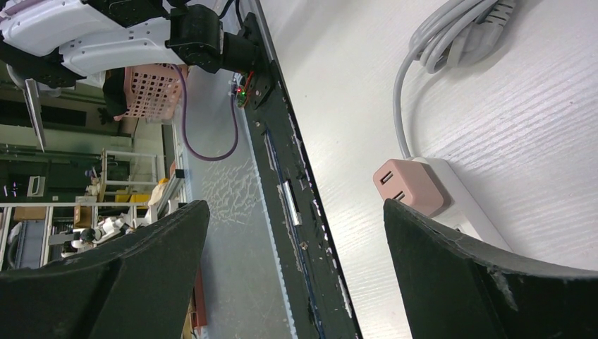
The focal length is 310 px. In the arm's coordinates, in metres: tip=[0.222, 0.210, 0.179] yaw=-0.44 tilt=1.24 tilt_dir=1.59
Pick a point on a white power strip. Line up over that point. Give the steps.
White power strip: at (464, 217)
Spot straight below the gripper: (459, 206)
Gap right in the picture ≈ 0.018 m
Gap up in the picture ≈ -0.008 m
Picture right, in the arm's axes = (cos(yaw), sin(yaw)) = (cos(-0.44), sin(-0.44)) = (0.905, -0.426)
Picture up, in the arm's axes = (-sin(yaw), cos(yaw)) = (0.426, 0.905)
Move = gap right × picture right + gap up × picture up = 0.018 × (0.905, -0.426) + (-0.008) × (0.426, 0.905) = (0.013, -0.015) m
Target = tip + move = (0.222, 0.210) + (0.013, -0.015) = (0.235, 0.195) m
Length of the move = √(0.013² + (-0.015)²) = 0.01985 m
Lined up before the move (within 0.02 m)? 0.01985 < 0.02, so yes
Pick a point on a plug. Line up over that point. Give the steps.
Plug: at (407, 183)
Spot straight below the gripper: (459, 206)
Gap right in the picture ≈ 0.001 m
Gap up in the picture ≈ 0.015 m
Picture right, in the arm's axes = (cos(yaw), sin(yaw)) = (cos(-0.44), sin(-0.44)) = (0.905, -0.426)
Picture up, in the arm's axes = (-sin(yaw), cos(yaw)) = (0.426, 0.905)
Move = gap right × picture right + gap up × picture up = 0.001 × (0.905, -0.426) + 0.015 × (0.426, 0.905) = (0.007, 0.013) m
Target = tip + move = (0.222, 0.210) + (0.007, 0.013) = (0.229, 0.223) m
Length of the move = √(0.007² + 0.013²) = 0.015 m
Lined up before the move (within 0.02 m)? 0.015 < 0.02, so yes
